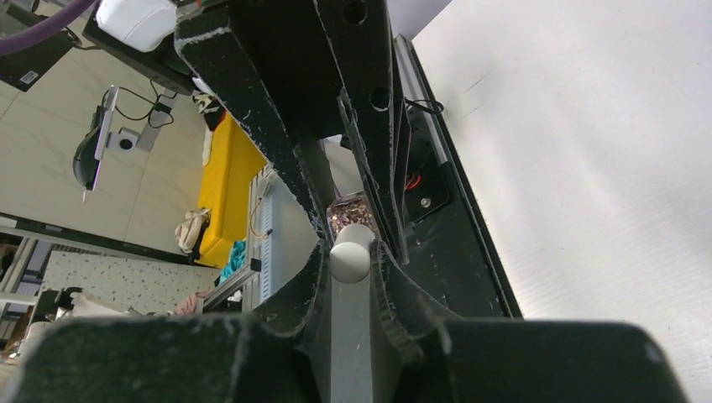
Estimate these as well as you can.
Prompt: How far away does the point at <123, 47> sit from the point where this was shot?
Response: About 38.4 cm.

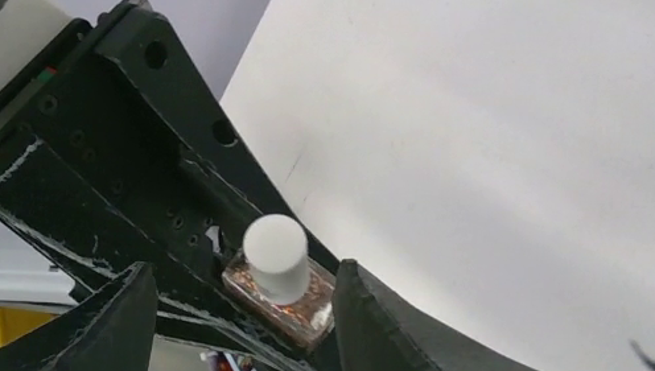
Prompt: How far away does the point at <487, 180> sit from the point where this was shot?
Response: About 42.7 cm.

